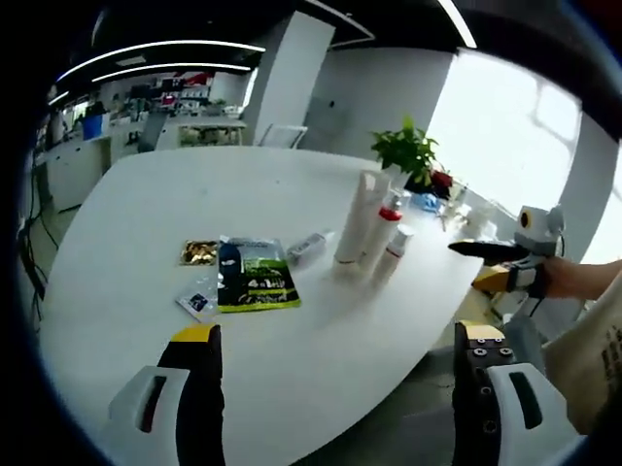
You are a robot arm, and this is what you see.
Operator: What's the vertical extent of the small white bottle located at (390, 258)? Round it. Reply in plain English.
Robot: I'd say 0.12 m.
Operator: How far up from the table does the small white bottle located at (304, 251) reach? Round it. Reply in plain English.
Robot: It stands 0.03 m high.
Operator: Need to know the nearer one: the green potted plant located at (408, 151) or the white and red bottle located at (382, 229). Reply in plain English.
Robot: The white and red bottle is closer.
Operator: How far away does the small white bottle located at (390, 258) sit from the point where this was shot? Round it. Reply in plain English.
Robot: Roughly 0.31 m from the viewpoint.
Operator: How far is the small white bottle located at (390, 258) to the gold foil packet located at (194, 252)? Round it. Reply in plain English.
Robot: I'd say 0.32 m.
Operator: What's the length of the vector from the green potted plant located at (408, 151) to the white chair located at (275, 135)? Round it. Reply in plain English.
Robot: Around 0.79 m, point to point.
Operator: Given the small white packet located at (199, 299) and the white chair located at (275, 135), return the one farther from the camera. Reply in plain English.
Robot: The white chair, it's more distant.
